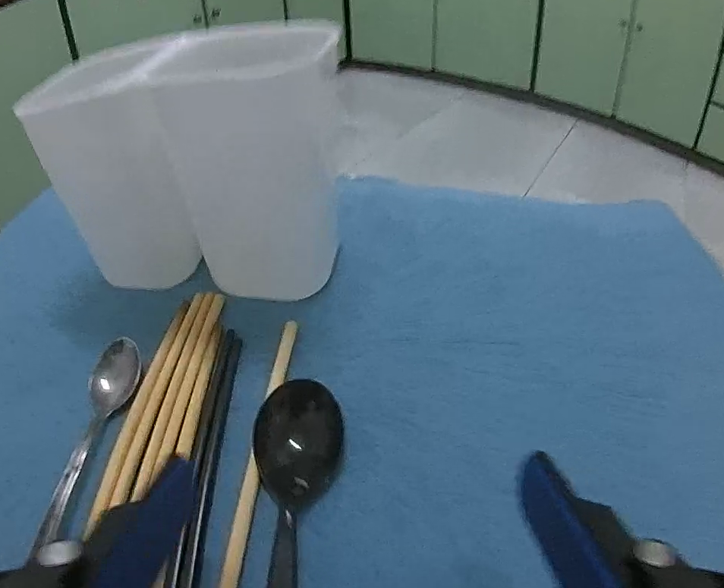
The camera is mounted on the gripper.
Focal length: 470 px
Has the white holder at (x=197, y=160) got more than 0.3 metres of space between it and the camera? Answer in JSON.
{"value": false}
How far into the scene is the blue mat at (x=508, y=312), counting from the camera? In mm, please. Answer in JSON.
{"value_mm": 222}
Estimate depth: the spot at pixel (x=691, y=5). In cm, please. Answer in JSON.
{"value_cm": 112.0}
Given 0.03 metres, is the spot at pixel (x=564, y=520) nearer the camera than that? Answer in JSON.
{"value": false}
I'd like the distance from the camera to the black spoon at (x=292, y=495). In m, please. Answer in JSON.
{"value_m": 0.147}
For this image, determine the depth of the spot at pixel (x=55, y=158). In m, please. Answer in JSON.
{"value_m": 0.179}
